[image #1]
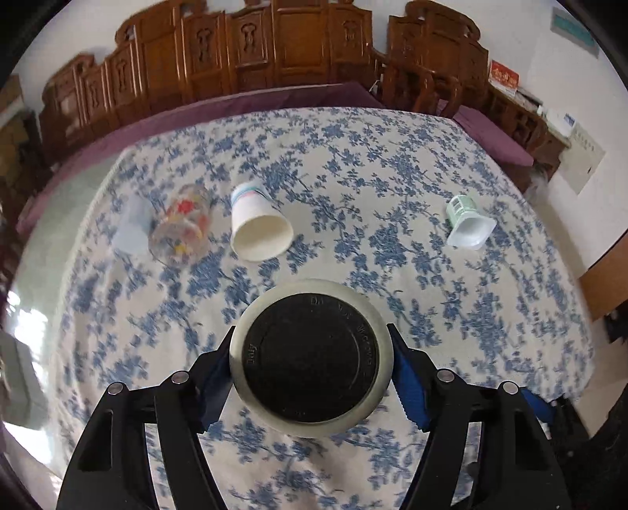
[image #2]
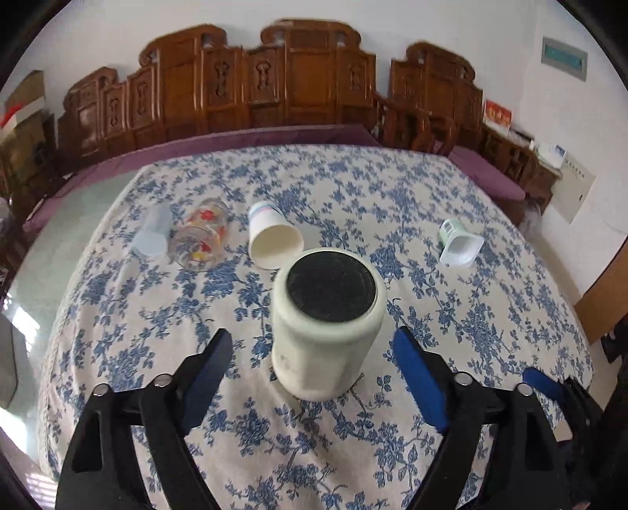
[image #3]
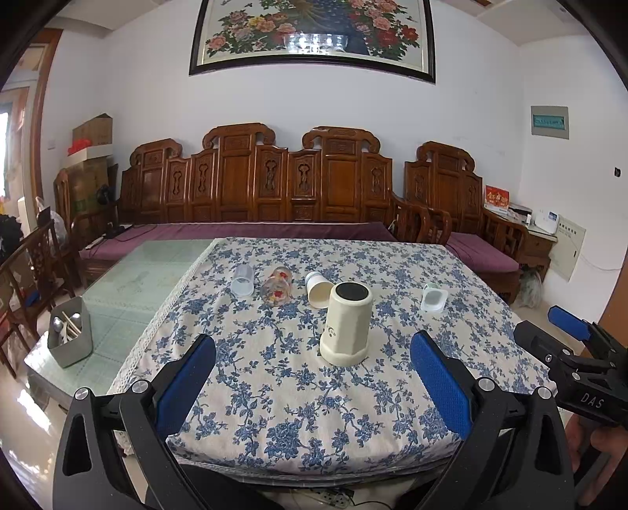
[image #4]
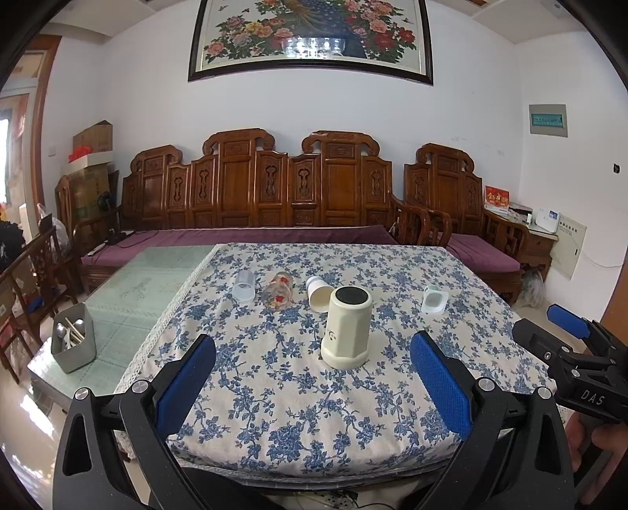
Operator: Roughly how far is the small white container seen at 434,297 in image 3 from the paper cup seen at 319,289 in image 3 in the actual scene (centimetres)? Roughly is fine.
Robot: approx. 29 centimeters
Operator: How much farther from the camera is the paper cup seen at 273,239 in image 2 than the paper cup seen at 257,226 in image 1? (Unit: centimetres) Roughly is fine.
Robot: 4 centimeters
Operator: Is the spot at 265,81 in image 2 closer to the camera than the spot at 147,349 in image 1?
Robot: no
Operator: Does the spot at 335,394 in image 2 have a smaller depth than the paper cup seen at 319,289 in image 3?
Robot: yes
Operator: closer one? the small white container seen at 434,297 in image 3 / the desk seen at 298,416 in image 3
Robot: the desk
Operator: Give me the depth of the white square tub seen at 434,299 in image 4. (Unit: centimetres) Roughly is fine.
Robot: approx. 55 centimeters
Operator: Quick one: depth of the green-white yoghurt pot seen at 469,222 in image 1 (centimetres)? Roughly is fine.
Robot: approx. 28 centimeters
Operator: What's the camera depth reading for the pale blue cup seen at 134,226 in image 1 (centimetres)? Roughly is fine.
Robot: approx. 27 centimeters
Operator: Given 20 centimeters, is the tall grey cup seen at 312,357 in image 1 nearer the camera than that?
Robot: yes
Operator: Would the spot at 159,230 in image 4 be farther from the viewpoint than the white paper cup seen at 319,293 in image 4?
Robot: yes
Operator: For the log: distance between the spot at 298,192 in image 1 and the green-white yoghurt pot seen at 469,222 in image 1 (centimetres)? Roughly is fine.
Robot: approx. 25 centimeters
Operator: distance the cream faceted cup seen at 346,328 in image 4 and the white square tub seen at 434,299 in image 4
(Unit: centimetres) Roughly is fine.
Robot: approx. 31 centimeters
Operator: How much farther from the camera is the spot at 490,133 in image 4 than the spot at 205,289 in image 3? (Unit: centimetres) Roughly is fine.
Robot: 77 centimeters
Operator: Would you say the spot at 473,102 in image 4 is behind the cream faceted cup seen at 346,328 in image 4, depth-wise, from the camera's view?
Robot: yes
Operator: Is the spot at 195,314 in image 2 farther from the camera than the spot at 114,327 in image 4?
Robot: no
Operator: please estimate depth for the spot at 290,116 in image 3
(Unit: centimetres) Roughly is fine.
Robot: approx. 142 centimeters
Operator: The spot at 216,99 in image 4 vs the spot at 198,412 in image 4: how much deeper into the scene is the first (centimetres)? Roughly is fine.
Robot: approx. 103 centimeters
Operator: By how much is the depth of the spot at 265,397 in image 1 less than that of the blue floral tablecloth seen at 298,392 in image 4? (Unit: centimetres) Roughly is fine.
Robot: 28 centimeters
